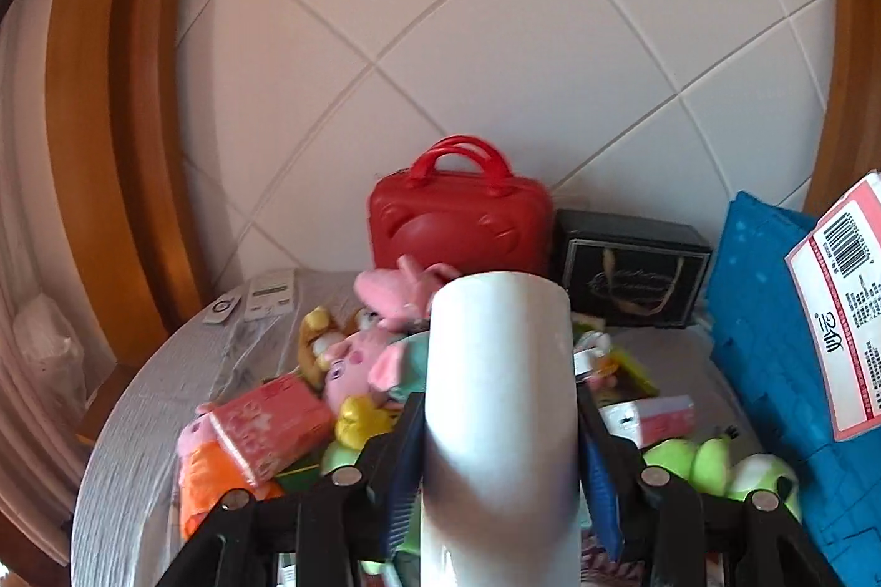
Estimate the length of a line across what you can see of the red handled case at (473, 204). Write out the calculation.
True span ≈ 29.2 cm
Edge pixels: (368, 198), (554, 210)
Span in pixels = √((554 - 368)² + (210 - 198)²) = 186 px
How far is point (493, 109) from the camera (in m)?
0.630
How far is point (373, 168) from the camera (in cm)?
66.3
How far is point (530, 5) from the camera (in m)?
0.521
